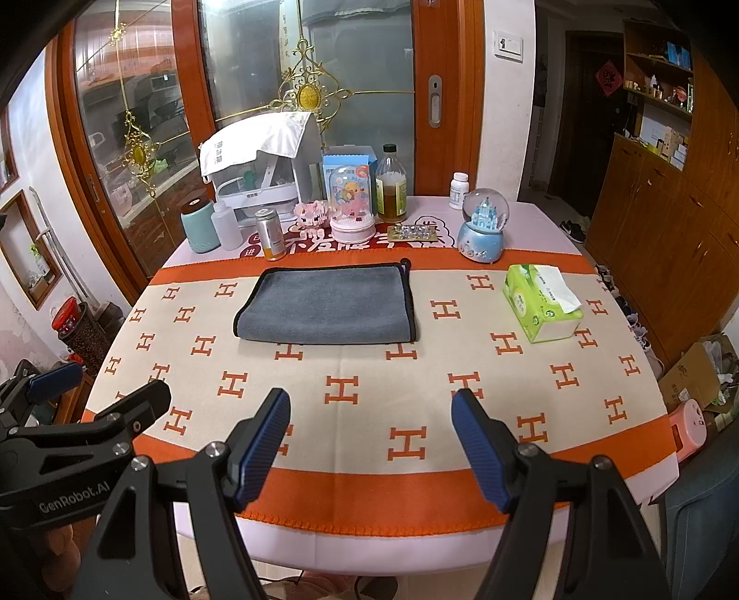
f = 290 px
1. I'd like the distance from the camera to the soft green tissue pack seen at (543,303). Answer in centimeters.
The depth is 39.2 centimeters.
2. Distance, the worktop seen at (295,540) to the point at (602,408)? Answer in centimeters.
47.3 centimeters or so.
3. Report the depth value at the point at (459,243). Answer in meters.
0.563 meters, roughly.
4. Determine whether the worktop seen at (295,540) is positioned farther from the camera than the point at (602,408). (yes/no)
No.
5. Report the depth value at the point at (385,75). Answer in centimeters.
Close to 56.3 centimeters.
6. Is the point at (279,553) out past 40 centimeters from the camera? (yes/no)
No.
